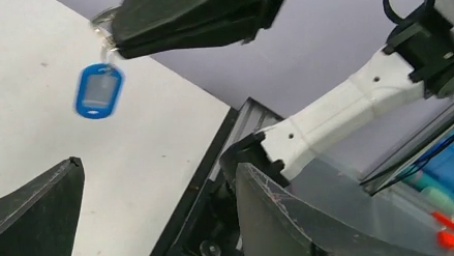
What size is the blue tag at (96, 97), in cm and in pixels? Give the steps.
Actual size ~ 2.5 cm
Edges: (91, 118), (105, 64)
Size in pixels = sqrt((105 - 91)**2 + (118 - 64)**2) = 56 px
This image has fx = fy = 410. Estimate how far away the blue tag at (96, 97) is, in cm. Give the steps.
Depth = focal length * actual size / size in pixels = 410 * 2.5 / 56 = 18.3 cm
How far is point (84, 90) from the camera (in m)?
0.18
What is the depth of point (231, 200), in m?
0.57
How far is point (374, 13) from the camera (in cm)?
65.9
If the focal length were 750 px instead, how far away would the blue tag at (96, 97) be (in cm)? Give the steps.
Depth = focal length * actual size / size in pixels = 750 * 2.5 / 56 = 33.5 cm
